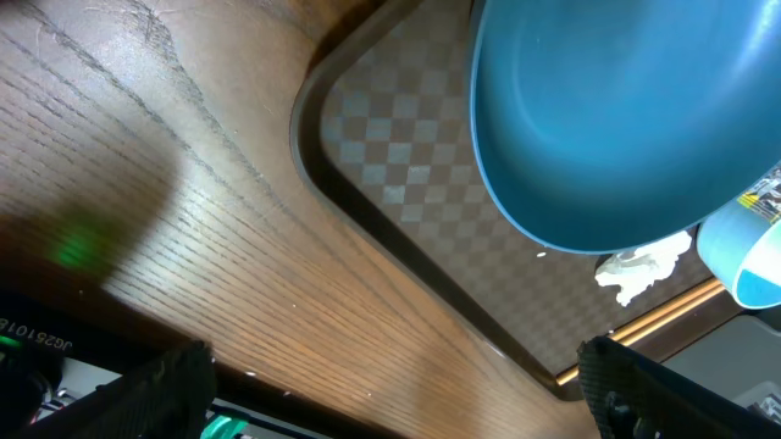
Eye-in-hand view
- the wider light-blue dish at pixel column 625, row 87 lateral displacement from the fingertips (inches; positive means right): 5.0
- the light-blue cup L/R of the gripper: right
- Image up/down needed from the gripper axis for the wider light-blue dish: up
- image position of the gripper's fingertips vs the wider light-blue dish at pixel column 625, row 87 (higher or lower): lower
